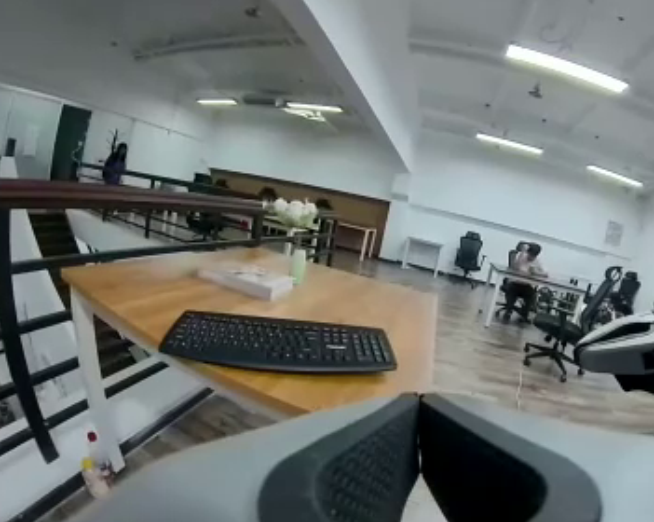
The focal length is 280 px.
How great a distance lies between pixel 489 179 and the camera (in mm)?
5163

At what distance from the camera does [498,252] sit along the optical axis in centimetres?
526.1

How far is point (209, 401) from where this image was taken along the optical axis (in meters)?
1.43

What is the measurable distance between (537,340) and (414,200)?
398.1 centimetres

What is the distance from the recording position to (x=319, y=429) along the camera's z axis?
82 mm

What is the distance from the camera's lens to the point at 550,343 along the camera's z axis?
2.26 meters

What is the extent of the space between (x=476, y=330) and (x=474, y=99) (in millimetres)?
3898

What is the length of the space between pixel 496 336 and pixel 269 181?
6030 millimetres

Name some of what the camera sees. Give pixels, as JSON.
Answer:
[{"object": "black railing", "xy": [6, 327]}]

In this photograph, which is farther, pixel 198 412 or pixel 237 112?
pixel 237 112

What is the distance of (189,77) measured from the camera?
19.103ft

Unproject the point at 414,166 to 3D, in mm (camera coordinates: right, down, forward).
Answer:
(1842, -2100, 5772)

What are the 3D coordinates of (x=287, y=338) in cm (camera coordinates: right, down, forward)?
(-8.4, 15.8, 58.8)

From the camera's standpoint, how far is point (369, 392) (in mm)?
487

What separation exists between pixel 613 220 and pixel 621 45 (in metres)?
4.40

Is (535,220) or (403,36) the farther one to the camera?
(535,220)

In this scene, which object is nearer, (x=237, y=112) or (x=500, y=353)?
(x=500, y=353)

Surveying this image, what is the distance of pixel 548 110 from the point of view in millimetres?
3294
